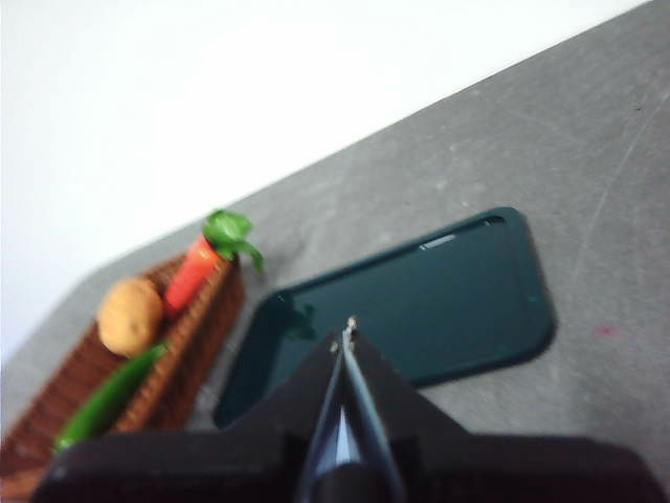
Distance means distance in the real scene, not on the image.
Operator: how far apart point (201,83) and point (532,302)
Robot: 0.638 m.
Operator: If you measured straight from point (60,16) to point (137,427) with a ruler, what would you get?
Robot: 0.679 m.
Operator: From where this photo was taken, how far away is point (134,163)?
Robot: 0.849 m.
